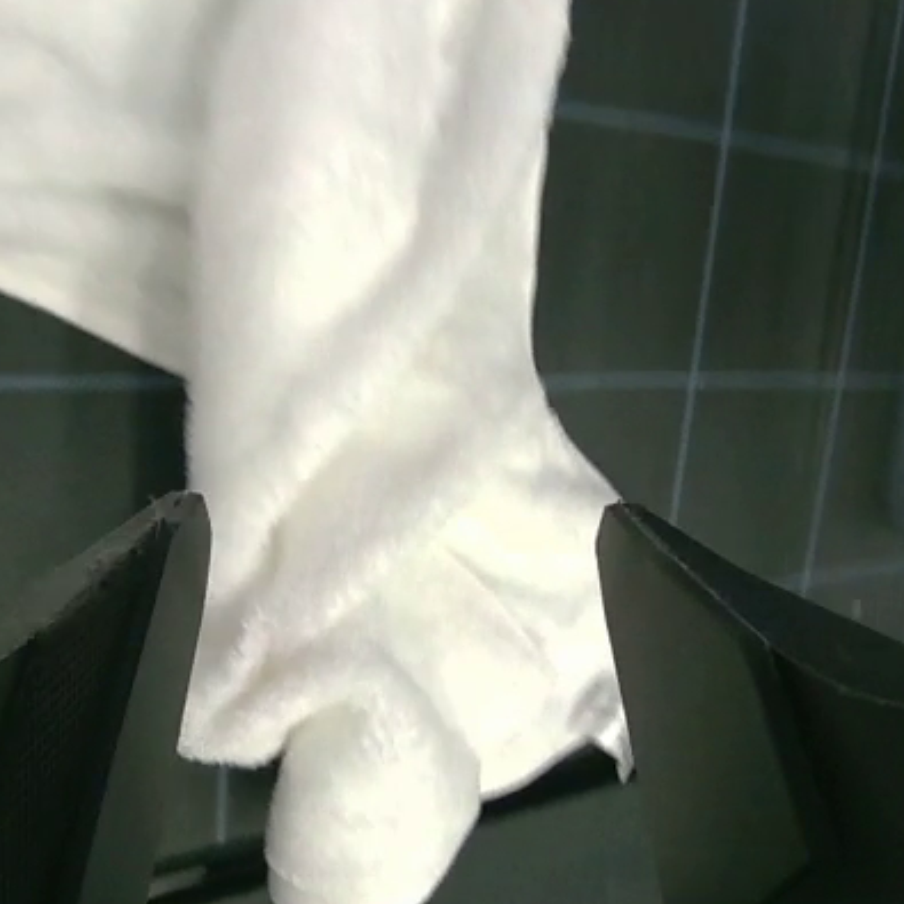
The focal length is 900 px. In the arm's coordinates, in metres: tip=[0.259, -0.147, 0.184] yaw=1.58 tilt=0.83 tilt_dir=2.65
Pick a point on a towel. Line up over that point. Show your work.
Towel: at (216, 108)
Going straight down, the gripper lands at: (212, 413)
Gap right in the picture: about 0.009 m
Gap up in the picture: about 0.084 m
Picture right, in the arm's axes = (cos(yaw), sin(yaw)) = (cos(1.58), sin(1.58)) = (-0.009, 1.000)
Picture up, in the arm's axes = (-sin(yaw), cos(yaw)) = (-1.000, -0.009)
Move = gap right * picture right + gap up * picture up = 0.009 * (-0.009, 1.000) + 0.084 * (-1.000, -0.009) = (-0.084, 0.008) m
Target = tip + move = (0.259, -0.147) + (-0.084, 0.008) = (0.175, -0.139) m
Distance to move = sqrt((-0.084)^2 + 0.008^2) = 0.084 m
Already lined up (within 0.02 m)? 0.084 >= 0.02, so no
